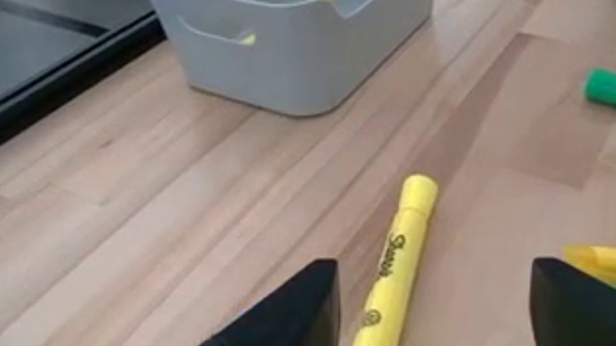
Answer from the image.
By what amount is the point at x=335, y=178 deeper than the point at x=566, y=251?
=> The extra depth of the point at x=335, y=178 over the point at x=566, y=251 is 6.9 cm.
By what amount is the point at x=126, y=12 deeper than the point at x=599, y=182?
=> The extra depth of the point at x=126, y=12 over the point at x=599, y=182 is 233.0 cm.
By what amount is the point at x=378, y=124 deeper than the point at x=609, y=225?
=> The extra depth of the point at x=378, y=124 over the point at x=609, y=225 is 9.3 cm.
